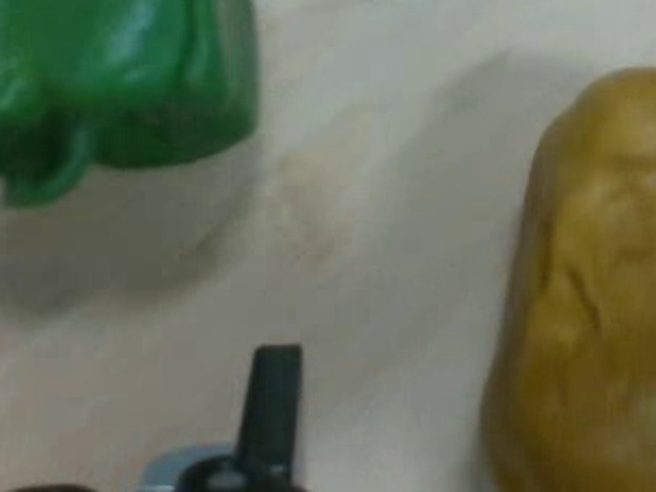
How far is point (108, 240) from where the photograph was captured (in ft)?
0.90

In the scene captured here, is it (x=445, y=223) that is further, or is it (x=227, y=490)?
(x=445, y=223)

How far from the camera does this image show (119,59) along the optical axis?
0.21 metres

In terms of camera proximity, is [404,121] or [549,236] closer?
[549,236]

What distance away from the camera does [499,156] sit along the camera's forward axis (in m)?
0.27

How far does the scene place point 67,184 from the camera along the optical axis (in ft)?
0.79

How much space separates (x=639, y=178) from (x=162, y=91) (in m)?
0.08

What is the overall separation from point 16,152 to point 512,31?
0.11m

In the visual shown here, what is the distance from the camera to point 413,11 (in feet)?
0.90

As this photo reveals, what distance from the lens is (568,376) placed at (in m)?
0.22

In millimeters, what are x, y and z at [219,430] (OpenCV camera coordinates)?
(-22, 37, 271)

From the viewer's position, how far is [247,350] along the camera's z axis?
271 mm

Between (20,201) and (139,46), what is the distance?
0.04m

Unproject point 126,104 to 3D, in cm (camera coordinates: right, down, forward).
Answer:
(-3.4, -2.4, 21.9)

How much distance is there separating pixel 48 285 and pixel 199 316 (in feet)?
0.10

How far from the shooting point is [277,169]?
27.3cm

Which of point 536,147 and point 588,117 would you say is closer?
point 588,117

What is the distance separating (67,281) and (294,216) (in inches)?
1.92

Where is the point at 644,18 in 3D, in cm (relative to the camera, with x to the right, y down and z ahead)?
(6.7, -4.8, 27.1)

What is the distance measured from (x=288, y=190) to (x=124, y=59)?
6.6 cm

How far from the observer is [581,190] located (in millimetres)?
220

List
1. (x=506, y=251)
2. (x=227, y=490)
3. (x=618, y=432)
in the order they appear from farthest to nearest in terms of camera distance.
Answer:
(x=506, y=251) → (x=618, y=432) → (x=227, y=490)

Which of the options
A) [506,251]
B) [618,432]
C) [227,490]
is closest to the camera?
[227,490]
